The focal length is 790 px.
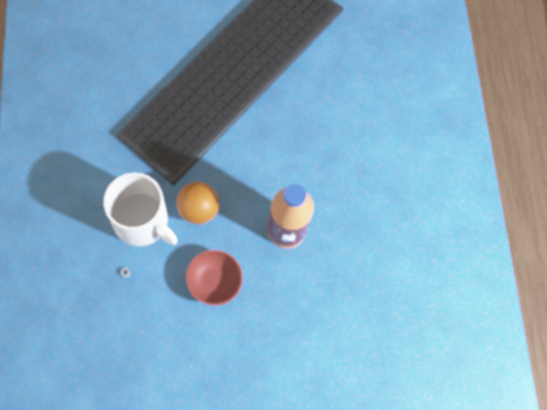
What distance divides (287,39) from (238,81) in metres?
0.115

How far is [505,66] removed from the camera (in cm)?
243.0

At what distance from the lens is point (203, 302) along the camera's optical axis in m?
1.200

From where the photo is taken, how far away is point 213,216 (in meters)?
1.235

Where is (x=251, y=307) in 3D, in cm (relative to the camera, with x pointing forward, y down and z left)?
(123.3, 15.5, 3.5)

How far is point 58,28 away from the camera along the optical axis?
1363 millimetres

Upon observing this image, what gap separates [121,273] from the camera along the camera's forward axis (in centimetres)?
123.0

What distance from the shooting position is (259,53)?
1.348 meters

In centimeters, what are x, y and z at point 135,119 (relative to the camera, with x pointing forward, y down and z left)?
(130.2, -14.2, 22.9)

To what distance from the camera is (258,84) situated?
4.365 ft

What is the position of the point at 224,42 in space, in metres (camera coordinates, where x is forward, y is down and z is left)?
(1.352, -0.278, 0.083)

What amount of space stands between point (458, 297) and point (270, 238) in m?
0.291

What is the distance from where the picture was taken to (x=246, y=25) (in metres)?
1.364

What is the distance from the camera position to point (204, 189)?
4.006 feet
